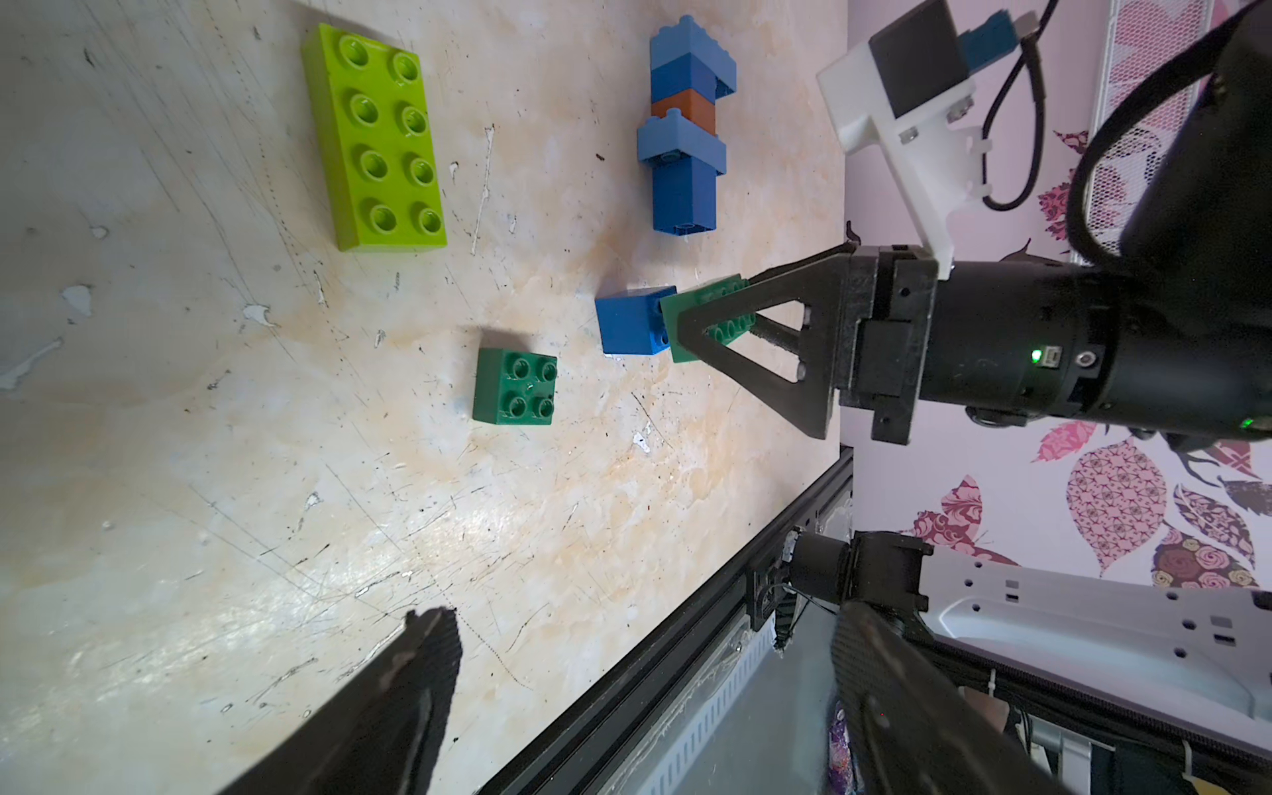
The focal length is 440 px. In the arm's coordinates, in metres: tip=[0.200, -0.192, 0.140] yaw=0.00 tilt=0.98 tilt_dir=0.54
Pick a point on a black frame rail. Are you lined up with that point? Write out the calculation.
Black frame rail: pixel (687, 621)
Where the gripper would land if lowered straight down: (385, 514)
Offset right in the image ≈ 0.227 m
Offset up in the image ≈ -0.138 m
Image right, in the arm's axes = (cos(yaw), sin(yaw)) = (cos(0.00), sin(0.00)) = (1.000, 0.000)
Image up, in the arm's axes = (-sin(yaw), cos(yaw)) = (0.000, 1.000)
Move = offset right · image right + offset up · image up = 0.227 · (1.000, 0.000) + (-0.138) · (0.000, 1.000) = (0.227, -0.138) m
Target = tip + move = (0.200, -0.192) + (0.227, -0.138) = (0.427, -0.330) m
Distance to move = √(0.227² + (-0.138)²) = 0.266 m
Lined up (within 0.02 m)? 0.266 ≥ 0.02, so no
